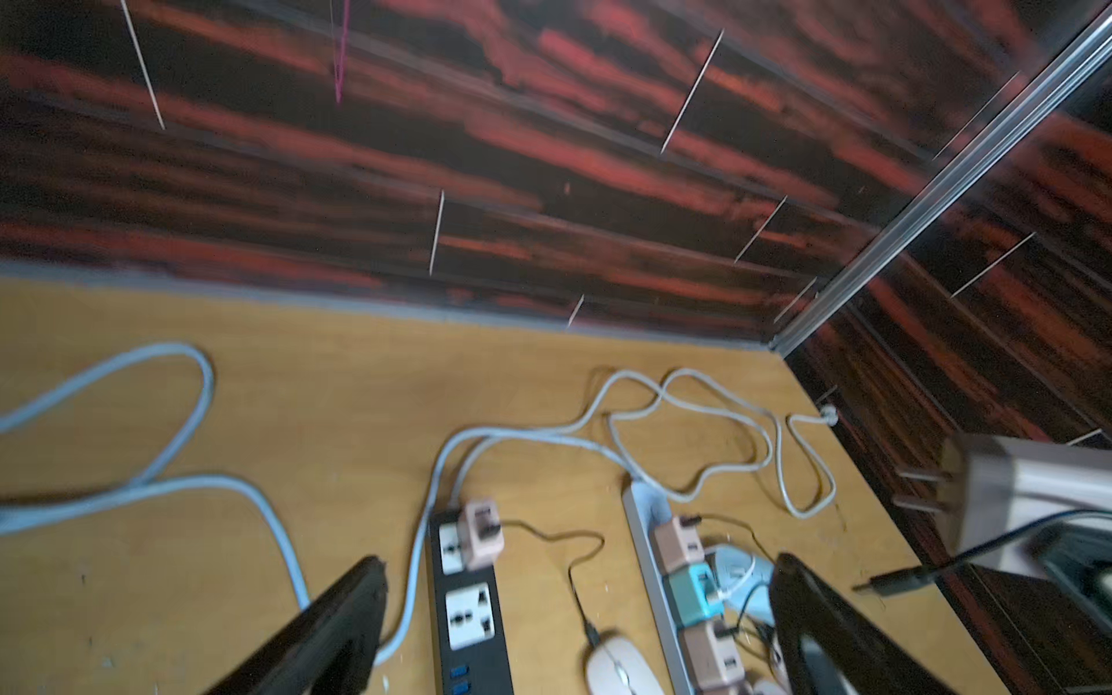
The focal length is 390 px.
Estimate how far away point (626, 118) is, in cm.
40.2
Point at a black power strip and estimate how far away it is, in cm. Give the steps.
Position in the image: (469, 643)
Endpoints: (433, 607), (498, 600)
Apparent span = sqrt((498 - 433)**2 + (607 - 600)**2) = 65 px
True span ~ 4.9 cm
Depth = focal length * true span / apparent span = 390 * 4.9 / 65 = 29.4 cm
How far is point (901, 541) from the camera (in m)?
0.603
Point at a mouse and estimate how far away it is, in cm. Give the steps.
Position in the image: (619, 672)
Endpoints: (586, 665), (648, 665)
Apparent span = 648 - 586 = 62 px
True span ~ 5.4 cm
Depth = focal length * true span / apparent span = 390 * 5.4 / 62 = 34.0 cm
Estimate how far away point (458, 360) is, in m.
0.489
